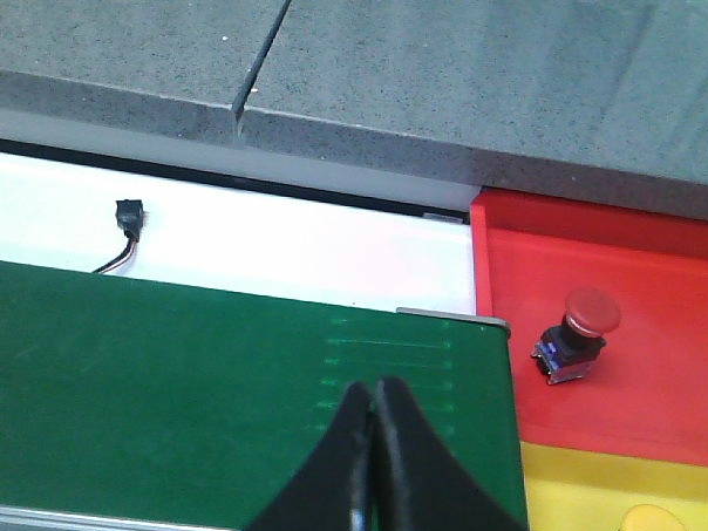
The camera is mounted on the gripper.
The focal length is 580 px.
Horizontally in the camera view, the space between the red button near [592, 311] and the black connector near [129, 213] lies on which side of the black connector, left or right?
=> right
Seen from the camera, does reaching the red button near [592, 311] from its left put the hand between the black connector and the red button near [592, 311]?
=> yes
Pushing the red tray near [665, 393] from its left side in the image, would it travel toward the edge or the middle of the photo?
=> the edge
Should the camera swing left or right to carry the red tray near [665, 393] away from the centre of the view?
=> left
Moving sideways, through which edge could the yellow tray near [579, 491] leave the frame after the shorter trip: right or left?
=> right
